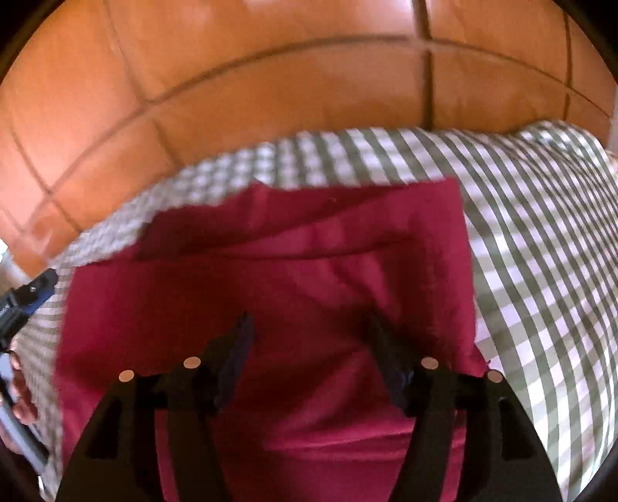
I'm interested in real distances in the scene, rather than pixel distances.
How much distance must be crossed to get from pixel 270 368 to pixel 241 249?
0.257ft

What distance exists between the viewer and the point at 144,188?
335 mm

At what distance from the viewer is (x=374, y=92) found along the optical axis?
0.26 meters

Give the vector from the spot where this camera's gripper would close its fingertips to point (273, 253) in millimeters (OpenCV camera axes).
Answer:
(-22, -39, 18)

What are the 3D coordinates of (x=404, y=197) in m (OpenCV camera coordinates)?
(0.064, -0.040, 0.143)

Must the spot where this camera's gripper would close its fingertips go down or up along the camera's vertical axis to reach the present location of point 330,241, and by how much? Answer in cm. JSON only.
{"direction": "up", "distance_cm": 4.7}

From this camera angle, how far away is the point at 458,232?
0.412 feet

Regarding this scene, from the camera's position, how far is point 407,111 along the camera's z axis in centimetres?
27.5

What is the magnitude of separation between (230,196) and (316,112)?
0.562 feet

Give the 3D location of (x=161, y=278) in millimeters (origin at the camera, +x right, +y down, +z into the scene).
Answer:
(-107, 15, 151)

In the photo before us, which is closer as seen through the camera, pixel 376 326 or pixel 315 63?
pixel 376 326

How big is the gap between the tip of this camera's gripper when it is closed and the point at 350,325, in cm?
2.6

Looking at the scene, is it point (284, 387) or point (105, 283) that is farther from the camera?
point (105, 283)

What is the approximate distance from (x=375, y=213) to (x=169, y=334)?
5.97 inches

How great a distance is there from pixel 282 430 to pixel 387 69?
378 mm

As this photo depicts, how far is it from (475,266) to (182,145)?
38.9cm

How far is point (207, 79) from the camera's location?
0.23 m

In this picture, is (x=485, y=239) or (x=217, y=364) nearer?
(x=217, y=364)

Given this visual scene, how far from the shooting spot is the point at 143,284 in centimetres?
15.4

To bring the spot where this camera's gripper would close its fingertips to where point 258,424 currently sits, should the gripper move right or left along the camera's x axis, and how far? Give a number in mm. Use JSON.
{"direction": "left", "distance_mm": 24}

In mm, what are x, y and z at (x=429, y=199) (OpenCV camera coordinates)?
(81, -39, 139)

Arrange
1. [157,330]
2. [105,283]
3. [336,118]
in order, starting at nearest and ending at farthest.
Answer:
[157,330] → [105,283] → [336,118]

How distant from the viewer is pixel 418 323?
4.12 inches

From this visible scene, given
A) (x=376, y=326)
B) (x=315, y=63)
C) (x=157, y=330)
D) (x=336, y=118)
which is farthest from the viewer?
(x=336, y=118)

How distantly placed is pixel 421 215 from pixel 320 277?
74 mm

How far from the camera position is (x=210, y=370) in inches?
2.77

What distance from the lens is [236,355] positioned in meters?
0.09
